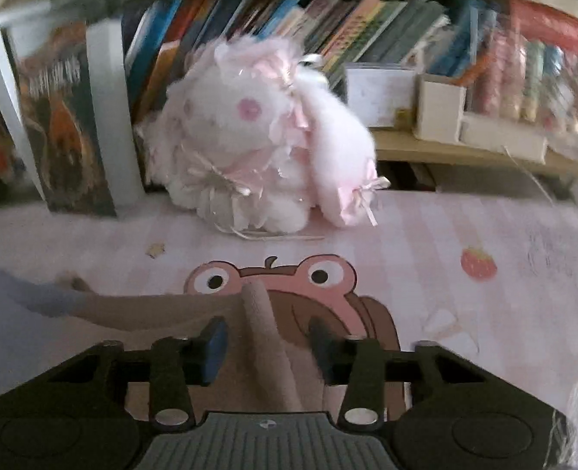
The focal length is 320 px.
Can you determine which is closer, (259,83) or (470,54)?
(259,83)

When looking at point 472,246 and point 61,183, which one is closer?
point 472,246

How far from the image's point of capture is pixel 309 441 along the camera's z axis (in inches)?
1.93

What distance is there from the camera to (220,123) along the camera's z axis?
24.5 cm

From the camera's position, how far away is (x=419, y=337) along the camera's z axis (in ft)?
0.685

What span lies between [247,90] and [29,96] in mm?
318

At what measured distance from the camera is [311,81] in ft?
0.804

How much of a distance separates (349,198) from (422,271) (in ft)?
0.284

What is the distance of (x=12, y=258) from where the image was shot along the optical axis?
1.012ft

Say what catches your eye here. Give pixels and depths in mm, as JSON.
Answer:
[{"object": "plush rabbit", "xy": [259, 144], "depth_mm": 245}, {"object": "garment", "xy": [138, 313], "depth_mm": 221}]

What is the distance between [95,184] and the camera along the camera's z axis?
1.046 ft

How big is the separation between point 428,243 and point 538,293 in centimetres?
11.9

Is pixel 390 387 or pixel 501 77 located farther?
pixel 501 77

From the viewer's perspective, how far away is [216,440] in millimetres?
48

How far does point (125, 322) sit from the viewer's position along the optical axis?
20.7cm

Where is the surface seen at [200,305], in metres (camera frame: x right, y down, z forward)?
(-0.066, 0.053, 0.232)

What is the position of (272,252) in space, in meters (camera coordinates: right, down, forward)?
(-0.014, 0.015, 0.284)

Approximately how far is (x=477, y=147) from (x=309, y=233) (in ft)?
0.762
